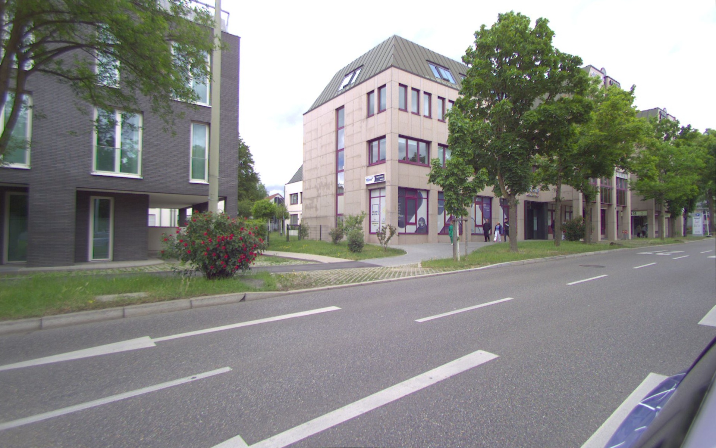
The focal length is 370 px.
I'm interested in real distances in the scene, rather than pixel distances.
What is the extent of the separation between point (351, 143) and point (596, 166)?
1685cm

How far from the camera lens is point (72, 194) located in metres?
14.0

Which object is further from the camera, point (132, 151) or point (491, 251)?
point (491, 251)

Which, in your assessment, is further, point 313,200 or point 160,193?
point 313,200

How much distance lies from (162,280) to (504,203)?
94.2 feet

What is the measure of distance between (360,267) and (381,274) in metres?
2.91

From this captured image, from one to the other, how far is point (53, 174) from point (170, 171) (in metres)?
3.97

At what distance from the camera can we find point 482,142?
18.6 meters

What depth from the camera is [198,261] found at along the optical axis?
801cm

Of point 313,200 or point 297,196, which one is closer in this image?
point 313,200

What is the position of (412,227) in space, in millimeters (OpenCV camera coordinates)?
(3974, 522, 24915)

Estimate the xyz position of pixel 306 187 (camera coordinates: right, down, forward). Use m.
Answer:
(-4.15, -2.74, 32.82)

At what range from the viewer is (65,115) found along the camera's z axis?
14.0 m

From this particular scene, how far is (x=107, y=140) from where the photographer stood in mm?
19147

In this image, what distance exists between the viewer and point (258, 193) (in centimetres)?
7223

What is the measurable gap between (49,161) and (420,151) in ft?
74.0

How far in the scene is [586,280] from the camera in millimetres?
9816

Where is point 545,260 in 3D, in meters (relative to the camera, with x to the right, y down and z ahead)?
(7.98, 1.60, 15.39)

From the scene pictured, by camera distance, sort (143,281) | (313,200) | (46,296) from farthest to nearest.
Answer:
(313,200)
(143,281)
(46,296)

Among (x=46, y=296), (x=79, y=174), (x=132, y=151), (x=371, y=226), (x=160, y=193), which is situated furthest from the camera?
(x=371, y=226)

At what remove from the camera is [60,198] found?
13.8 m

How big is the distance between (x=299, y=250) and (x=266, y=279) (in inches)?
497

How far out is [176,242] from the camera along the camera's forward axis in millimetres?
8390
